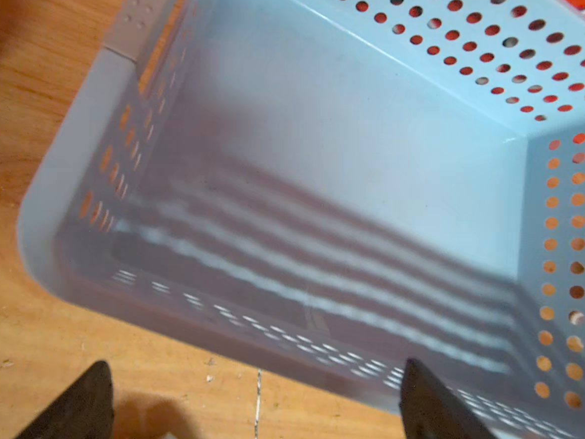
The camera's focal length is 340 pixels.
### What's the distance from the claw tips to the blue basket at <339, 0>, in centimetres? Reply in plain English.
That's about 21.0 centimetres.

